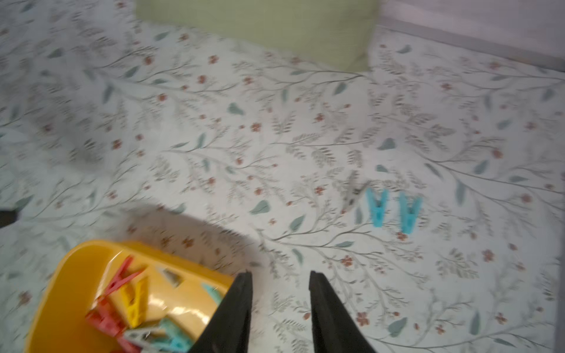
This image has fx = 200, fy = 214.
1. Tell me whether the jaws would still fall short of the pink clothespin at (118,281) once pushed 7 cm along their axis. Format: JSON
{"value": true}
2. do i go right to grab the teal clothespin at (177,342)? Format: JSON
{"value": false}
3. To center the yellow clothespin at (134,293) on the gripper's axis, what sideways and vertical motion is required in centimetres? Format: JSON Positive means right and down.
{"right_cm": -22.0, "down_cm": 19.4}
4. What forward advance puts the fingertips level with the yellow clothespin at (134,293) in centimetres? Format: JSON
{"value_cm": 12.4}
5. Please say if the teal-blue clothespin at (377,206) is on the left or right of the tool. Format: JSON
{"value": "right"}
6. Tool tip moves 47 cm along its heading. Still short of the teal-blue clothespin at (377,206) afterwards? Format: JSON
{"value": false}
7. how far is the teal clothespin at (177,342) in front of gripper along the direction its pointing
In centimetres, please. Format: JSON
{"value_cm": 8.3}
